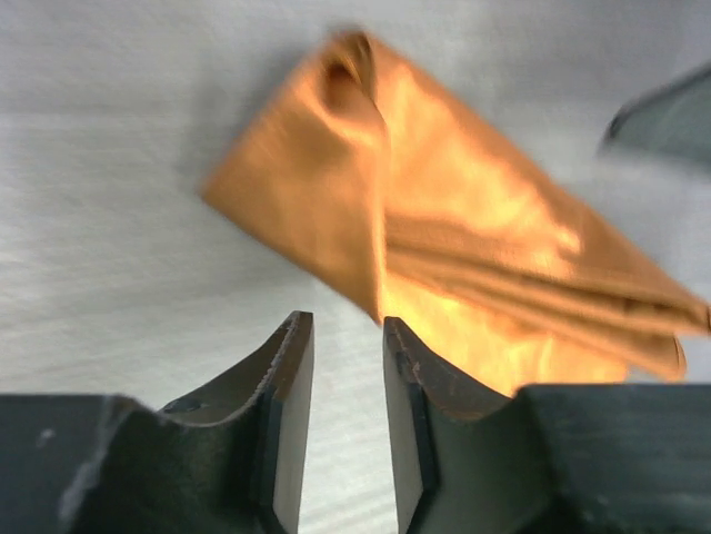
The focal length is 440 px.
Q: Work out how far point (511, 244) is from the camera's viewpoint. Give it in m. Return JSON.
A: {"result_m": 0.191}
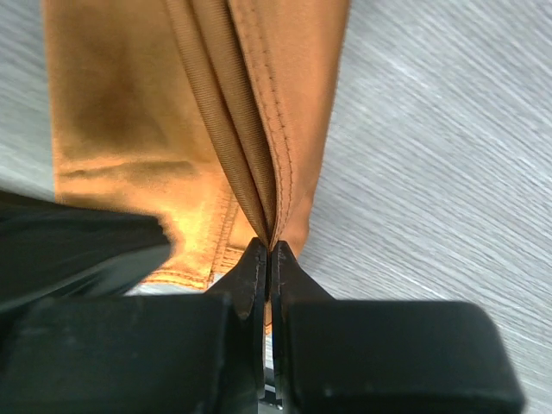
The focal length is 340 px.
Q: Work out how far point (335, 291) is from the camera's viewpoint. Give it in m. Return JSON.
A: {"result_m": 0.200}
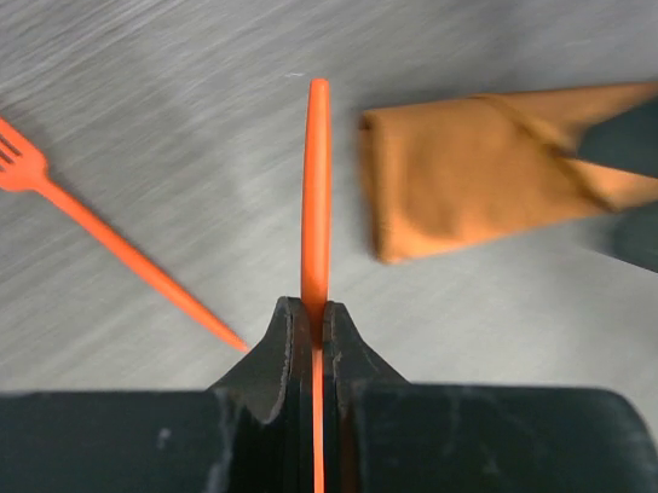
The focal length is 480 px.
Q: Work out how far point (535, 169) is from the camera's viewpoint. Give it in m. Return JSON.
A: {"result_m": 0.279}
